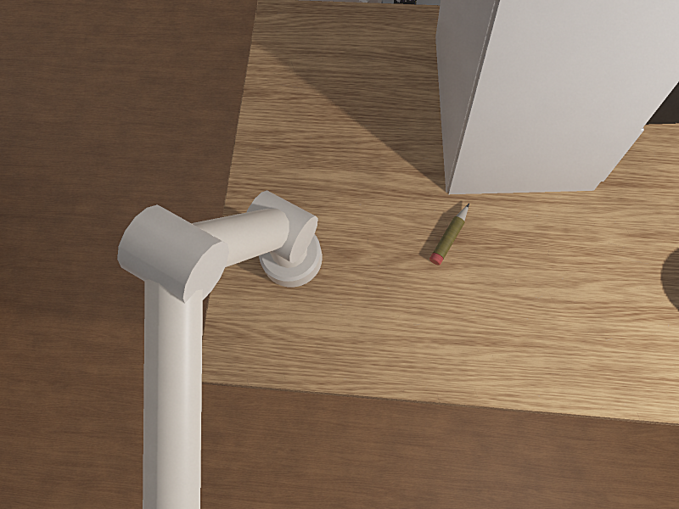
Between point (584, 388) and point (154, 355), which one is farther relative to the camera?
point (584, 388)

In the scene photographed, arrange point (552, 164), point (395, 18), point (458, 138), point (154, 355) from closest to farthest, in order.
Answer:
point (154, 355), point (458, 138), point (552, 164), point (395, 18)

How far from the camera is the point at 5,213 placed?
1.92 meters

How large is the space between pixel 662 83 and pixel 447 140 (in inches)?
10.94

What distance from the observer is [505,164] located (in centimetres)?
77.9

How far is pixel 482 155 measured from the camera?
75.7 cm

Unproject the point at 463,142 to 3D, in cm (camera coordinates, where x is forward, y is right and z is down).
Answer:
(72.8, 14.5, -13.0)

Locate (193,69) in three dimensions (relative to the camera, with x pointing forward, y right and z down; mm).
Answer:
(2061, -481, -612)

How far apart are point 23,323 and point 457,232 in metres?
1.46

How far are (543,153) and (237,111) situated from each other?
4.629 ft

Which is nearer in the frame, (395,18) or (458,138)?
(458,138)

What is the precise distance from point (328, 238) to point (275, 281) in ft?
0.31

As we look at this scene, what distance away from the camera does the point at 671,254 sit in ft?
2.69

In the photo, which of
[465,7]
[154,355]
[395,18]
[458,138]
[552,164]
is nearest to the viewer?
[154,355]

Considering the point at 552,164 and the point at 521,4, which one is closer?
the point at 521,4

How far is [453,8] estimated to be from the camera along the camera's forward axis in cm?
75.0

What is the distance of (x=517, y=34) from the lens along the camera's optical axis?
54.7 centimetres

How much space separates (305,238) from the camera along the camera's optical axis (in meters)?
0.73

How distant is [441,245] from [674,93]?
1.035 ft

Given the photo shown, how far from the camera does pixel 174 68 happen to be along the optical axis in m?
2.07

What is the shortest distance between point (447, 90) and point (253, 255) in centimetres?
36.8

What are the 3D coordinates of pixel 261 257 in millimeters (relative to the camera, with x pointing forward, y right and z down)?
(810, -101, 4)

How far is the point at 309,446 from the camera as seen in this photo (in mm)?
1648
